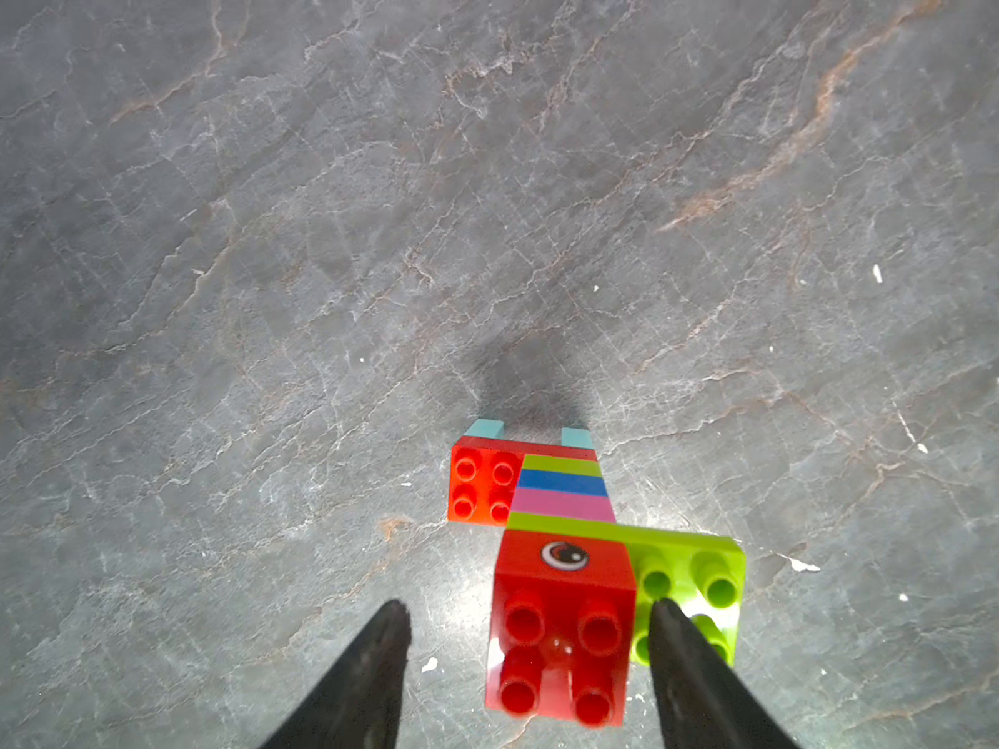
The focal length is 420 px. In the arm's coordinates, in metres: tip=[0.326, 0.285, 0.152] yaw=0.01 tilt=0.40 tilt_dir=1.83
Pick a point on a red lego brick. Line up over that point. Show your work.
Red lego brick: at (565, 589)
Where the gripper would land: (533, 612)
Offset right in the picture ≈ 0.007 m
Offset up in the picture ≈ 0.010 m
Picture right, in the arm's axes = (cos(yaw), sin(yaw)) = (cos(0.01), sin(0.01)) = (1.000, 0.010)
Picture up, in the arm's axes = (-sin(yaw), cos(yaw)) = (-0.010, 1.000)
Move = offset right × picture right + offset up × picture up = 0.007 × (1.000, 0.010) + 0.010 × (-0.010, 1.000) = (0.007, 0.010) m
New position = tip + move = (0.326, 0.285) + (0.007, 0.010) = (0.333, 0.295) m
Length of the move = √(0.007² + 0.010²) = 0.012 m
Lined up to begin with (within 0.02 m)? 0.012 < 0.02, so yes
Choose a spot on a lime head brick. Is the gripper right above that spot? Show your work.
Lime head brick: at (690, 568)
Where the gripper would land: (533, 612)
Offset right in the picture ≈ 0.039 m
Offset up in the picture ≈ 0.003 m
Picture right, in the arm's axes = (cos(yaw), sin(yaw)) = (cos(0.01), sin(0.01)) = (1.000, 0.010)
Picture up, in the arm's axes = (-sin(yaw), cos(yaw)) = (-0.010, 1.000)
Move = offset right × picture right + offset up × picture up = 0.039 × (1.000, 0.010) + 0.003 × (-0.010, 1.000) = (0.039, 0.003) m
New position = tip + move = (0.326, 0.285) + (0.039, 0.003) = (0.365, 0.288) m
Length of the move = √(0.039² + 0.003²) = 0.039 m
Lined up (within 0.02 m)? 0.039 ≥ 0.02, so no
